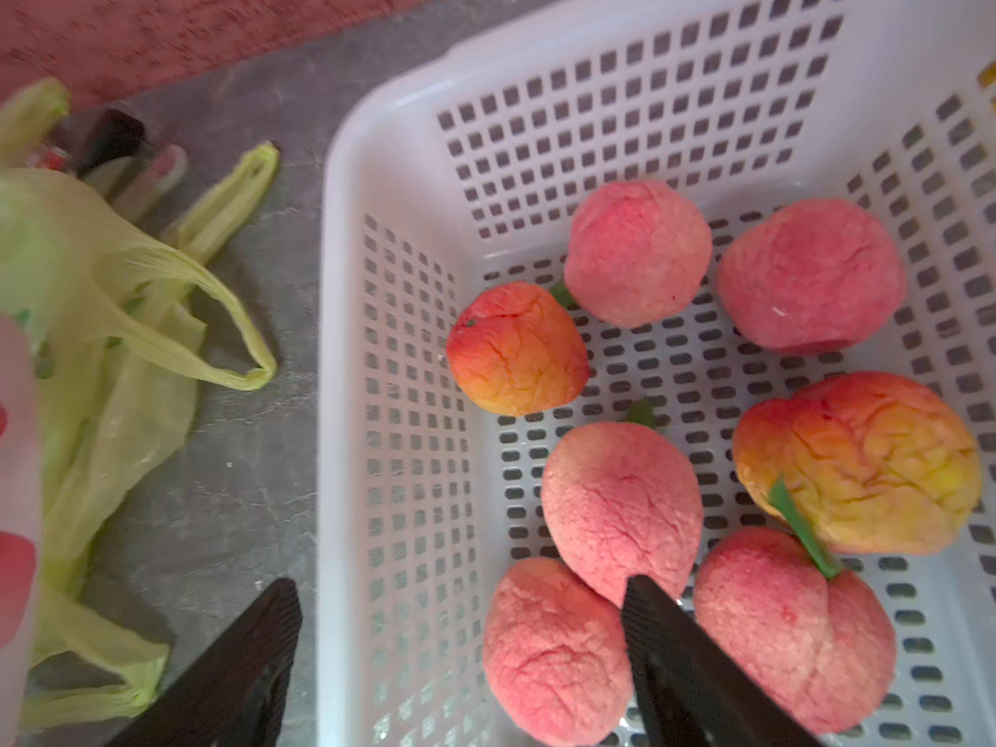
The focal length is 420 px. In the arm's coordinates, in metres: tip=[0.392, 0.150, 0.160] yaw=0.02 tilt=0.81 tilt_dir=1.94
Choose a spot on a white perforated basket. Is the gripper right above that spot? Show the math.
White perforated basket: pixel (337, 259)
Spot straight below the gripper: (545, 543)
Offset right in the picture ~ -0.068 m
Offset up in the picture ~ 0.112 m
Picture right, in the arm's axes = (cos(yaw), sin(yaw)) = (cos(0.02), sin(0.02)) = (1.000, 0.020)
Picture up, in the arm's axes = (-sin(yaw), cos(yaw)) = (-0.020, 1.000)
Move = offset right * picture right + offset up * picture up = -0.068 * (1.000, 0.020) + 0.112 * (-0.020, 1.000) = (-0.070, 0.111) m
Goal = tip + move = (0.392, 0.150) + (-0.070, 0.111) = (0.322, 0.261) m
Length of the move = sqrt((-0.070)**2 + 0.111**2) = 0.131 m
Lined up (within 0.02 m)? 0.131 >= 0.02, so no
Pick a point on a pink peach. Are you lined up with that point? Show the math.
Pink peach: pixel (557, 647)
Spot straight below the gripper: (545, 543)
Offset right in the picture ~ 0.011 m
Offset up in the picture ~ -0.028 m
Picture right, in the arm's axes = (cos(yaw), sin(yaw)) = (cos(0.02), sin(0.02)) = (1.000, 0.020)
Picture up, in the arm's axes = (-sin(yaw), cos(yaw)) = (-0.020, 1.000)
Move = offset right * picture right + offset up * picture up = 0.011 * (1.000, 0.020) + (-0.028) * (-0.020, 1.000) = (0.012, -0.028) m
Goal = tip + move = (0.392, 0.150) + (0.012, -0.028) = (0.404, 0.122) m
Length of the move = sqrt(0.012**2 + (-0.028)**2) = 0.030 m
Lined up (within 0.02 m)? 0.030 >= 0.02, so no
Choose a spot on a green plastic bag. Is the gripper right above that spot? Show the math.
Green plastic bag: pixel (78, 259)
Spot straight below the gripper: (545, 543)
Offset right in the picture ~ -0.307 m
Offset up in the picture ~ 0.169 m
Picture right, in the arm's axes = (cos(yaw), sin(yaw)) = (cos(0.02), sin(0.02)) = (1.000, 0.020)
Picture up, in the arm's axes = (-sin(yaw), cos(yaw)) = (-0.020, 1.000)
Move = offset right * picture right + offset up * picture up = -0.307 * (1.000, 0.020) + 0.169 * (-0.020, 1.000) = (-0.310, 0.163) m
Goal = tip + move = (0.392, 0.150) + (-0.310, 0.163) = (0.082, 0.313) m
Length of the move = sqrt((-0.310)**2 + 0.163**2) = 0.350 m
Lined up (within 0.02 m)? 0.350 >= 0.02, so no
